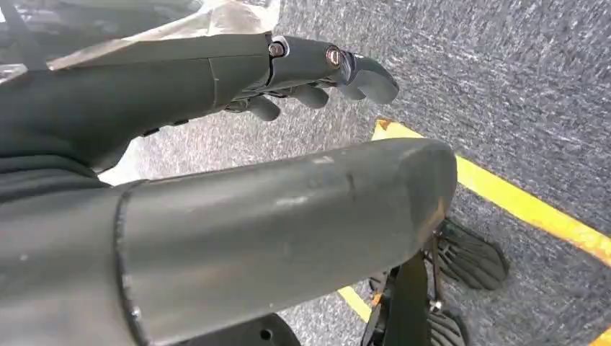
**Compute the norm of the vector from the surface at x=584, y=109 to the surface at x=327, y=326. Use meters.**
0.833 m.

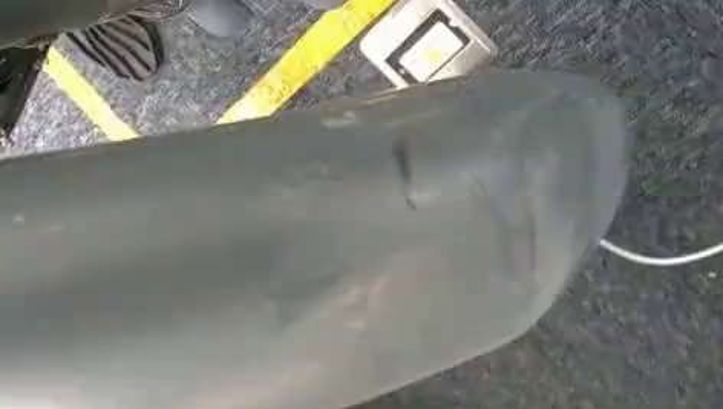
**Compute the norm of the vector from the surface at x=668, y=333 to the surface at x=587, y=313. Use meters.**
0.099 m.

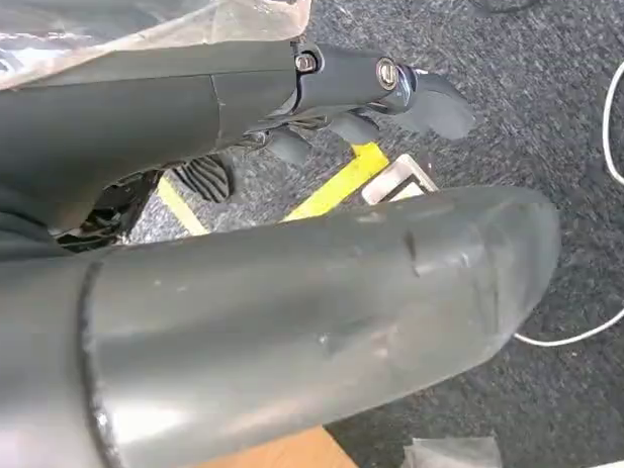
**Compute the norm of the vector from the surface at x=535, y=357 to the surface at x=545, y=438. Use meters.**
0.214 m.

